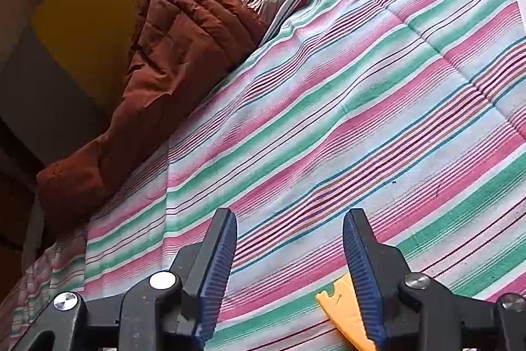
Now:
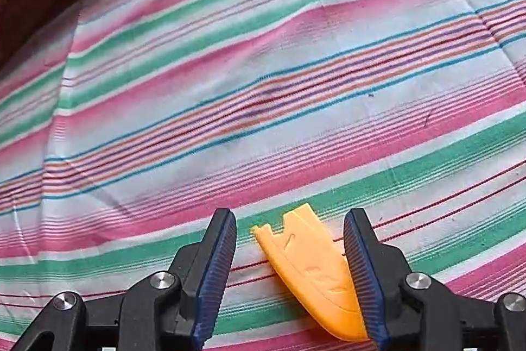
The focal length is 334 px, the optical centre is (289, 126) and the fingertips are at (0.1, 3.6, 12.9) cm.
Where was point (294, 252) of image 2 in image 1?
[341, 306]
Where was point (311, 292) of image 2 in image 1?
[354, 332]
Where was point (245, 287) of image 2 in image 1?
[316, 340]
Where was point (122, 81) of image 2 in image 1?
[214, 206]
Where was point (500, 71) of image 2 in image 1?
[495, 128]
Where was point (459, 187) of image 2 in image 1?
[468, 236]
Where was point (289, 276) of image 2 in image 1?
[341, 325]
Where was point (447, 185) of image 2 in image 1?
[458, 237]
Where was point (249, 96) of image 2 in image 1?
[308, 203]
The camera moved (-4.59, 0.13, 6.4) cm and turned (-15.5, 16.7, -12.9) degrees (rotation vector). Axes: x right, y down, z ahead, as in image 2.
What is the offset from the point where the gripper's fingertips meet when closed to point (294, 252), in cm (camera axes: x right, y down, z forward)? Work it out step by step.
Match in image 1: (341, 306)
Lens distortion: noticeable, but triangulation still works here
With the camera's turn undone = (341, 306) rotated by (15.5, -16.7, 12.9) degrees = (214, 199)
Shift in x = 214 - 294 = -80 px
Pixels from centre = 214 - 289 = -75 px
Depth = (focal length × move right - pixels from centre × move ahead) / shift = (334 × (-4.59) - (-75) × 6.4) / (-80) = (-1533.06 - (-480)) / (-80) = -1053.06 / (-80) = 13.2 cm
Right of the camera ≈ 0.2 cm
Down from the camera ≈ 5.2 cm
From the fingertips = (right, down, depth) - fingertips = (0.2, 5.2, 13.2) - (0.1, 3.6, 12.9) = (0.1, 1.6, 0.3) cm
Would the fingertips close on that exact spot? maybe
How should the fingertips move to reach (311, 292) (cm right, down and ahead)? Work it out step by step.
Match in image 1: (354, 332)
Lens distortion: noticeable, but triangulation still works here
With the camera's turn undone = (354, 332) rotated by (15.5, -16.7, 12.9) degrees = (221, 221)
Shift in x = 221 - 311 = -90 px
Pixels from centre = 221 - 289 = -68 px
Depth = (focal length × move right - pixels from centre × move ahead) / shift = (334 × (-4.59) - (-68) × 6.4) / (-90) = (-1533.06 - (-435.2)) / (-90) = -1097.86 / (-90) = 12.2 cm
Right of the camera ≈ 0.9 cm
Down from the camera ≈ 6.6 cm
From the fingertips = (right, down, depth) - fingertips = (0.9, 6.6, 12.2) - (0.1, 3.6, 12.9) = (0.8, 3.0, -0.7) cm
Would the fingertips close on that exact spot? no
